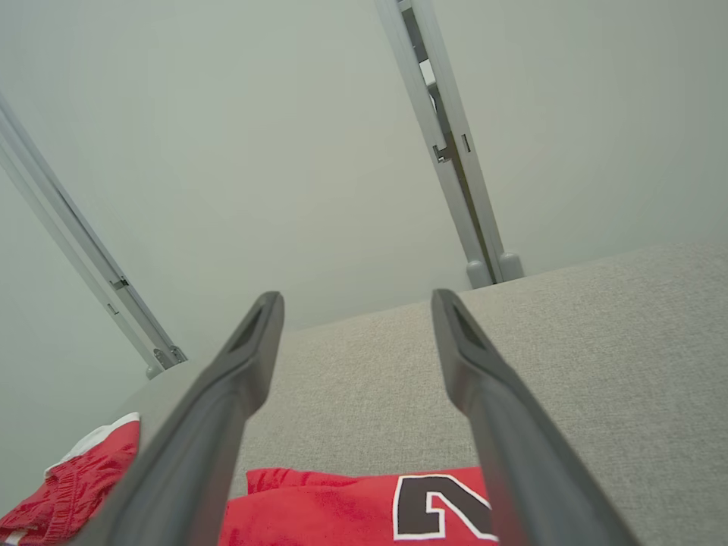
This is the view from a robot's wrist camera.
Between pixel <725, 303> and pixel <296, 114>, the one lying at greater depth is pixel <296, 114>.
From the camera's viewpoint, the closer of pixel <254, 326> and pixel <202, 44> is pixel <254, 326>.
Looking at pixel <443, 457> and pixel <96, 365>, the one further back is pixel <96, 365>.
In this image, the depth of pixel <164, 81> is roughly 81 centimeters.
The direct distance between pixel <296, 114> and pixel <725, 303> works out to 74 centimeters.
